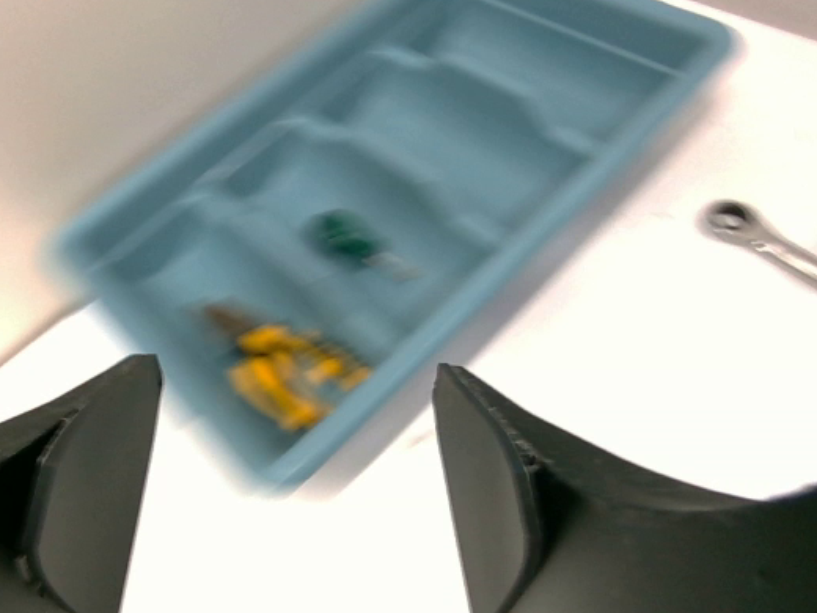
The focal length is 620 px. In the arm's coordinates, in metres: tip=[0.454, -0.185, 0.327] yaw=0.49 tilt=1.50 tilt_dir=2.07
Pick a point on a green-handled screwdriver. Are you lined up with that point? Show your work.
Green-handled screwdriver: at (343, 236)
Where the gripper would land if lowered straight down: (392, 605)
Error right in the image: about -0.021 m
Error up in the image: about 0.283 m
Image right, in the arm's axes = (cos(yaw), sin(yaw)) = (cos(0.49), sin(0.49)) = (0.882, 0.471)
Image up, in the arm's axes = (-sin(yaw), cos(yaw)) = (-0.471, 0.882)
Move = error right * image right + error up * image up = -0.021 * (0.882, 0.471) + 0.283 * (-0.471, 0.882) = (-0.152, 0.240) m
New position = tip + move = (0.454, -0.185) + (-0.152, 0.240) = (0.302, 0.055) m
Distance to move = sqrt((-0.152)^2 + 0.240^2) = 0.284 m
Lined up (within 0.02 m)? 0.284 >= 0.02, so no
